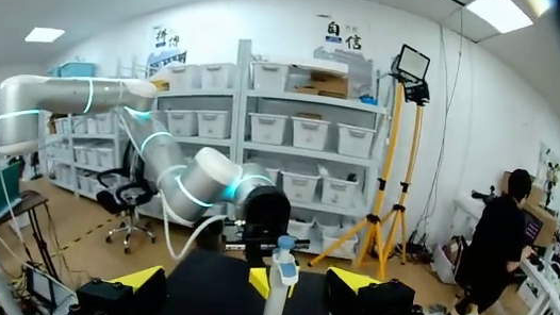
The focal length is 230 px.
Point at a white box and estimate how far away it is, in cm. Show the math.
Position in the image: (310, 133)
Endpoints: (308, 148), (311, 119)
Span in pixels = sqrt((311 - 308)**2 + (148 - 119)**2) = 29 px
Actual span ~ 21.8 cm
Depth = focal length * actual span / span in pixels = 230 * 21.8 / 29 = 172.9 cm
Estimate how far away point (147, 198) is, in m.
1.841
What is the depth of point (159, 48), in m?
2.206
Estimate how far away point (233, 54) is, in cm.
201.7
